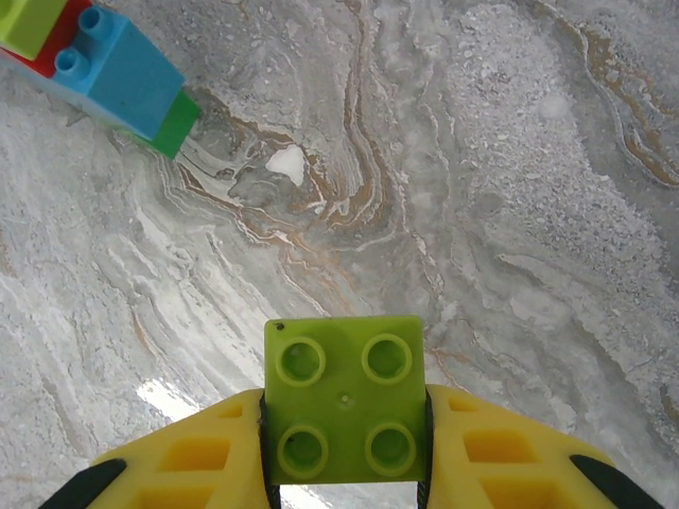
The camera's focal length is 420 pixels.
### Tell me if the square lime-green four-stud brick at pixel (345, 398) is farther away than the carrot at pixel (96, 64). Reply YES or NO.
NO

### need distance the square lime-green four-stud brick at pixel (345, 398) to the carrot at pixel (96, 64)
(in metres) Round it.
0.14 m

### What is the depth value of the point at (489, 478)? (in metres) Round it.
0.06 m

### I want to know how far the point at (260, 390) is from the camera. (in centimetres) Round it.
9 cm

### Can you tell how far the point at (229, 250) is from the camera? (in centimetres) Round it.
21 cm

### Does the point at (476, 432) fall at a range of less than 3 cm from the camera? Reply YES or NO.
NO

